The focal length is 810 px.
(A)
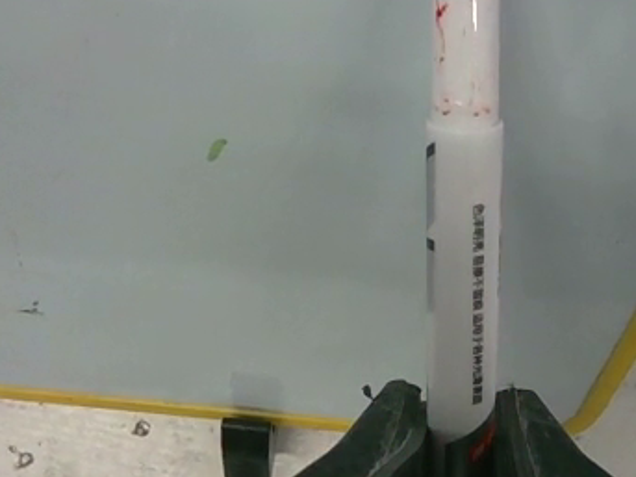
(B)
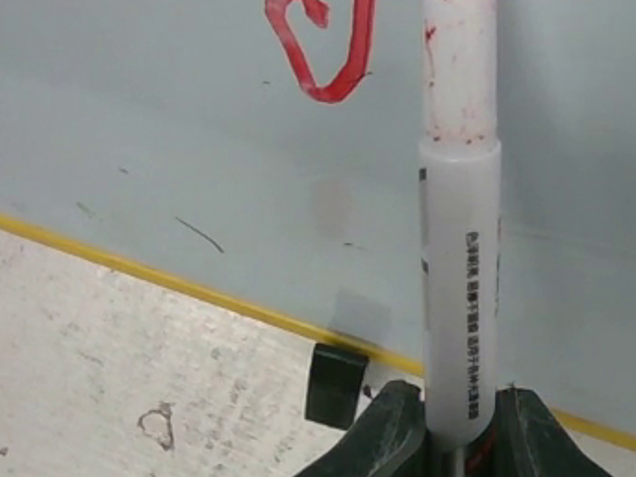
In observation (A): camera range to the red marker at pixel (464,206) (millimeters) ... 103
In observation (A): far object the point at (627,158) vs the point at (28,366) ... point at (28,366)
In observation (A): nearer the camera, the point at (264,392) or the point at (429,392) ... point at (429,392)
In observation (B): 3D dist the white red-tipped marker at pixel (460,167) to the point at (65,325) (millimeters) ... 179
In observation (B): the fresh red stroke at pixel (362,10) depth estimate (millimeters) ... 106
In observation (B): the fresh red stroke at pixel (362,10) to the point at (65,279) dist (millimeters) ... 162
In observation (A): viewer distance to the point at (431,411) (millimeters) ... 115
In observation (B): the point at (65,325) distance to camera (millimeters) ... 246
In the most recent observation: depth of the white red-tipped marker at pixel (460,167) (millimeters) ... 93
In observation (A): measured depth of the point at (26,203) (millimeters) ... 165
